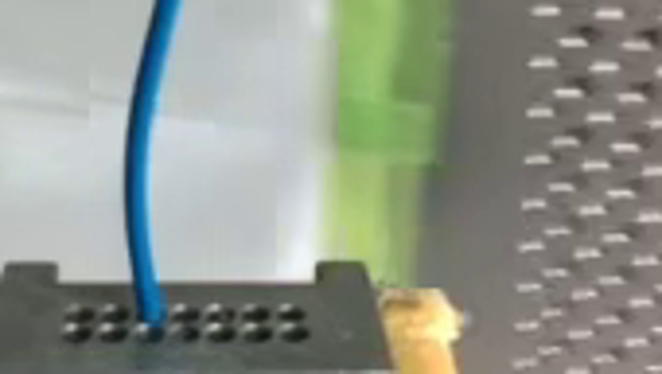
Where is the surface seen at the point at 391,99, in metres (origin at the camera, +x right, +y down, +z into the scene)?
(0.022, -0.033, 0.442)

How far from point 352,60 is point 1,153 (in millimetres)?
191

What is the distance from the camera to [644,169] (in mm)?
430

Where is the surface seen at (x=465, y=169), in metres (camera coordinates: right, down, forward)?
(0.050, -0.007, 0.451)

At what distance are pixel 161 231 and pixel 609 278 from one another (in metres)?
0.188

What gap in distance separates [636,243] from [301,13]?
148mm

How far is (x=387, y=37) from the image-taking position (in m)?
0.428

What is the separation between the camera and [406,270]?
1.597 ft

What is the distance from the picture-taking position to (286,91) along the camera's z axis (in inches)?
17.94

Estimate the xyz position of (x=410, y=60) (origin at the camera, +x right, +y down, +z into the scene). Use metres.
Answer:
(0.029, -0.046, 0.431)

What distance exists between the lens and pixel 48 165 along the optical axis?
1.720 feet

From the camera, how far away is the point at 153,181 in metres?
0.503

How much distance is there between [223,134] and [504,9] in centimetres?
12.8

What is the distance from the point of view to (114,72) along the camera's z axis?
0.479 metres

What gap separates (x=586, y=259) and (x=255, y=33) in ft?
0.494

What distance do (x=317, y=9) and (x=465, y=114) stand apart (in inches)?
2.60

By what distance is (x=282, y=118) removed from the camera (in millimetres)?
464

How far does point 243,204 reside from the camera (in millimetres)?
494
